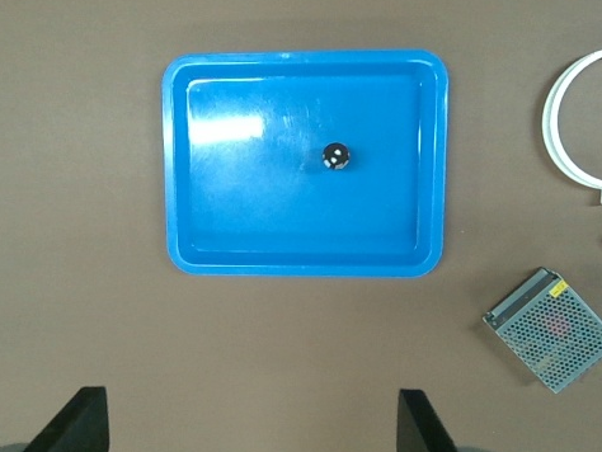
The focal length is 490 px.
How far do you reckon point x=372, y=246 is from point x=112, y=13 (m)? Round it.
~0.43 m
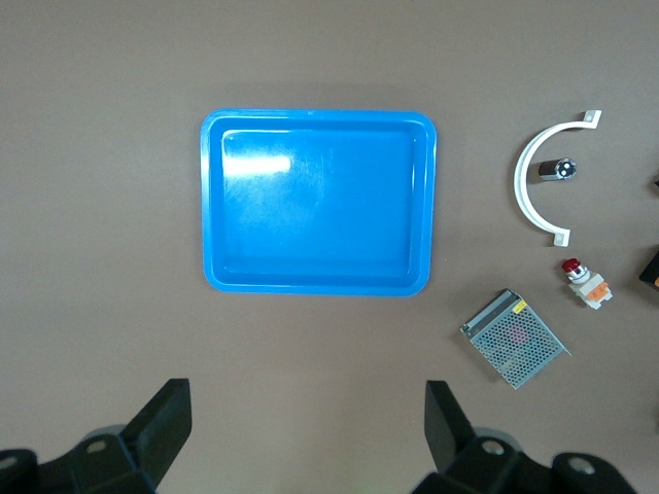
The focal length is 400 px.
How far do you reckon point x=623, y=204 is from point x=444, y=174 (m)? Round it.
~0.28 m
